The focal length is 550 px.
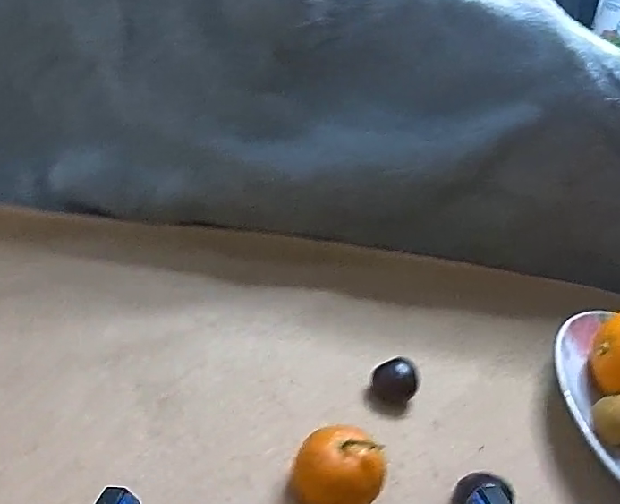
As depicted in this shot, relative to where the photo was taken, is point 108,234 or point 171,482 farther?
point 108,234

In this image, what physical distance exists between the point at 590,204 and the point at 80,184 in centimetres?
32.3

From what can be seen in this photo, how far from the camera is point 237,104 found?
0.925 ft

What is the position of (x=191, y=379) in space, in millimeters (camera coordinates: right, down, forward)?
(-55, 58, 245)

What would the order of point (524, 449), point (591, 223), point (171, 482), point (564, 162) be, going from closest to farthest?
point (171, 482), point (524, 449), point (564, 162), point (591, 223)

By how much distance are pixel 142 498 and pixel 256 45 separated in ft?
0.721

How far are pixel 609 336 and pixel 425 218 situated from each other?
0.430 ft

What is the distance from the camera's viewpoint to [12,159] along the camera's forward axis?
0.964 feet

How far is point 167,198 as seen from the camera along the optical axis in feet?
0.999

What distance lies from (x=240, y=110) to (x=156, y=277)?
0.102 meters

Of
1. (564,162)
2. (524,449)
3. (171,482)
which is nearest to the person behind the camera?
(171,482)

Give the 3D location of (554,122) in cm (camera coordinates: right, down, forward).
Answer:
(14.5, -8.3, 30.2)

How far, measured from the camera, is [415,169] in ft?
0.998

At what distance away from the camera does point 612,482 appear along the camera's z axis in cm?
24.7

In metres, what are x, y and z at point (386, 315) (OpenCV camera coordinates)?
(0.045, 0.037, 0.319)

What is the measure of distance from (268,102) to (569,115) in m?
0.177

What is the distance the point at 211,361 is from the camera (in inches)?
10.13

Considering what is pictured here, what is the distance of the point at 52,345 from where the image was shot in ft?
0.788

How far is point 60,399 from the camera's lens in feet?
0.710

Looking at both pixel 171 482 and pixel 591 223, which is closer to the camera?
pixel 171 482

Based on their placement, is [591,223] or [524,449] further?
[591,223]

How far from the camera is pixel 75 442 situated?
0.201 m

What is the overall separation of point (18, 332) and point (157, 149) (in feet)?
0.401
